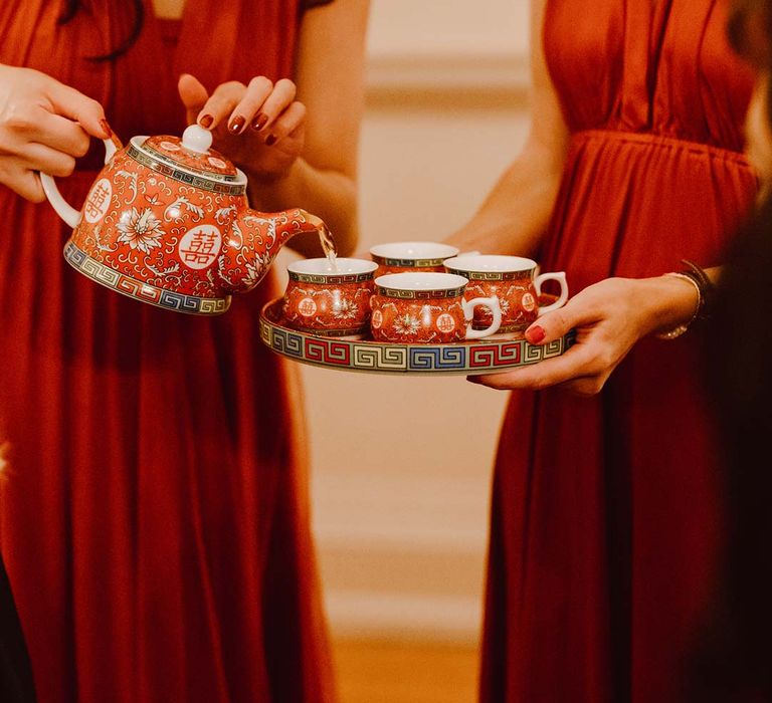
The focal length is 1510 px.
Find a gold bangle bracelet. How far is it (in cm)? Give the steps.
Position in the image: (697, 308)
Edge pixels: (676, 337), (693, 276)
Size in the image = sqrt((693 - 676)^2 + (337 - 276)^2) = 63 px
True size ≈ 5.2 cm
Depth = focal length * true size / size in the image = 1510 * 5.2 / 63 = 124.6 cm
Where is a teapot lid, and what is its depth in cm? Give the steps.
Position in the image: (192, 155)
Edge pixels: (145, 139), (242, 176)
Size in the image = sqrt((242 - 145)^2 + (176 - 139)^2) = 104 px
True size ≈ 8.1 cm
Depth = focal length * true size / size in the image = 1510 * 8.1 / 104 = 117.6 cm
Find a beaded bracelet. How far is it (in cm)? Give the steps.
Position in the image: (702, 296)
Edge pixels: (680, 335), (701, 267)
Size in the image = sqrt((701 - 680)^2 + (335 - 267)^2) = 71 px
True size ≈ 5.8 cm
Depth = focal length * true size / size in the image = 1510 * 5.8 / 71 = 123.4 cm
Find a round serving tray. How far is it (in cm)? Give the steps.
Position in the image: (402, 353)
Edge pixels: (260, 337), (562, 353)
Size in the image = sqrt((562 - 260)^2 + (353 - 337)^2) = 302 px
True size ≈ 22.8 cm
Depth = focal length * true size / size in the image = 1510 * 22.8 / 302 = 114.0 cm
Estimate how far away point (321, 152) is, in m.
1.39
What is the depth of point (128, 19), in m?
1.30
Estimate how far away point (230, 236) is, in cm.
118.7
